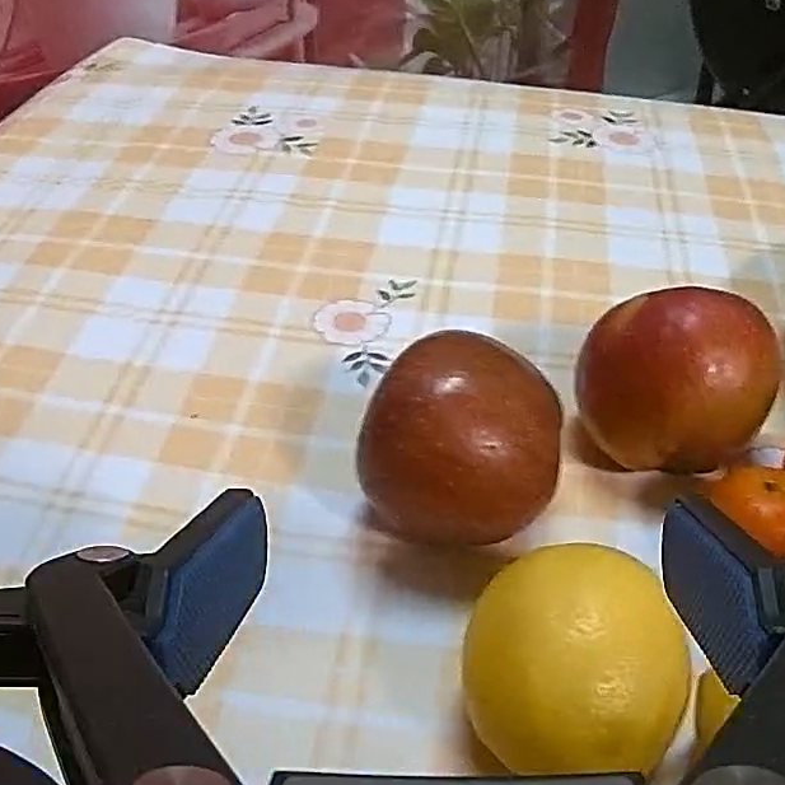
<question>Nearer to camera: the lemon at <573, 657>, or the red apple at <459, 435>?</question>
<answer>The lemon.</answer>
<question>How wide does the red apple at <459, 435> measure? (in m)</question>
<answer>~0.056m.</answer>
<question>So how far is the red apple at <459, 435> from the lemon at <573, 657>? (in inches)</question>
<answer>~2.9in.</answer>
